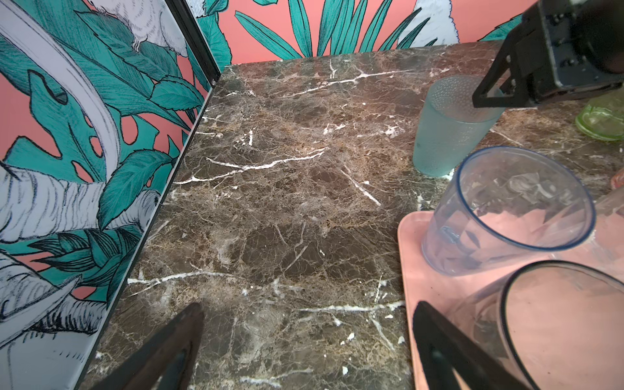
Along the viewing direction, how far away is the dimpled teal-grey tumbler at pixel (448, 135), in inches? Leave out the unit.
10.1
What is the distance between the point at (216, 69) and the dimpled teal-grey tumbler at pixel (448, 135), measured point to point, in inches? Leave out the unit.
23.3
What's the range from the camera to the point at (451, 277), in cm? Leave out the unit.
26.3
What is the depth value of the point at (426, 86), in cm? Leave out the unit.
43.4
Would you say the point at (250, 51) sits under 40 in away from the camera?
Yes
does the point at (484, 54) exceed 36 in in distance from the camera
No
